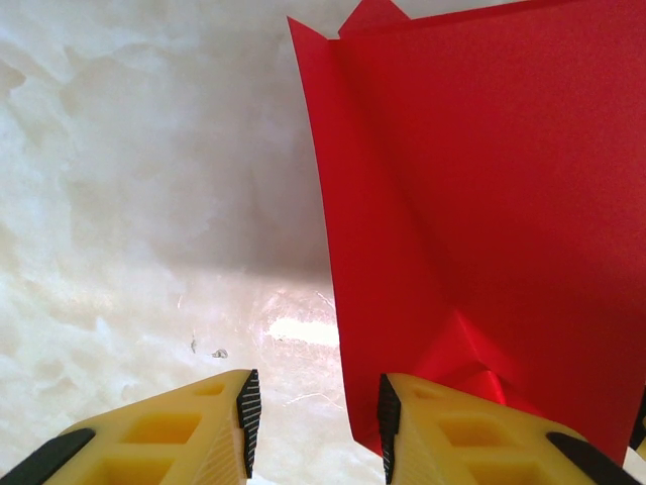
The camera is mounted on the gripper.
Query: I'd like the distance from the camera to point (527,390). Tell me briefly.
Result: The z-distance from the camera to point (527,390) is 11.9 cm.
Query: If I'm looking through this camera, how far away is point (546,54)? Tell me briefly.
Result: The estimated depth of point (546,54) from the camera is 9.2 cm.
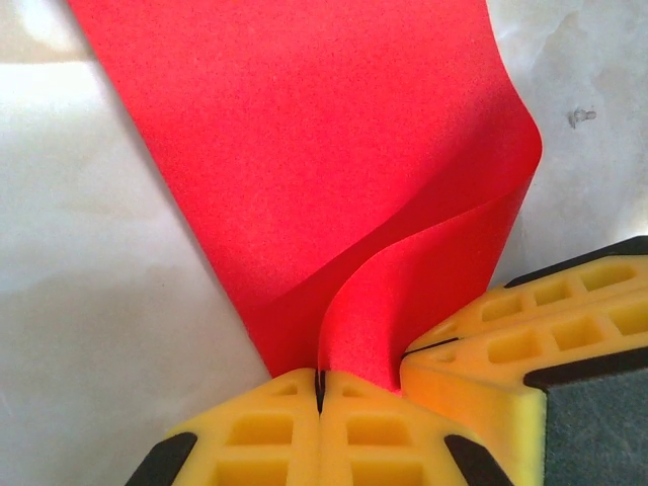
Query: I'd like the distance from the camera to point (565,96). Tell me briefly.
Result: The z-distance from the camera to point (565,96) is 12.6 cm.
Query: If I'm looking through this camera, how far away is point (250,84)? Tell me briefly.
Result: The estimated depth of point (250,84) from the camera is 8.0 cm.
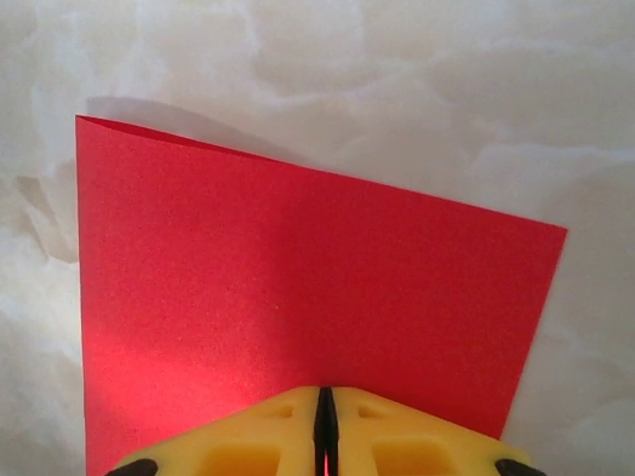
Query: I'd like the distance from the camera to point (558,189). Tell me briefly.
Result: The z-distance from the camera to point (558,189) is 6.6 cm.
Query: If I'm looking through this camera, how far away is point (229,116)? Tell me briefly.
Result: The estimated depth of point (229,116) from the camera is 8.7 cm.
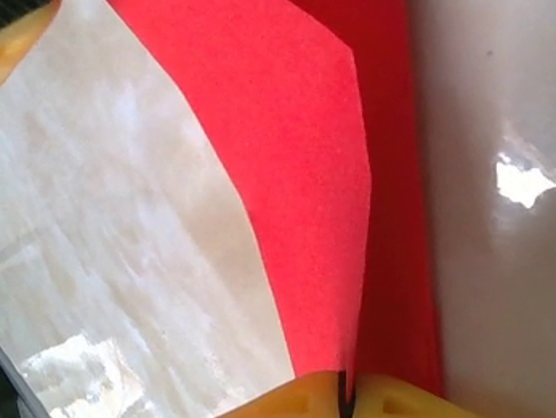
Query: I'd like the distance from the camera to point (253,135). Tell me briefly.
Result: The z-distance from the camera to point (253,135) is 10.4 cm.
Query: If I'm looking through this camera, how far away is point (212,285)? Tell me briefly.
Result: The estimated depth of point (212,285) from the camera is 13.7 cm.
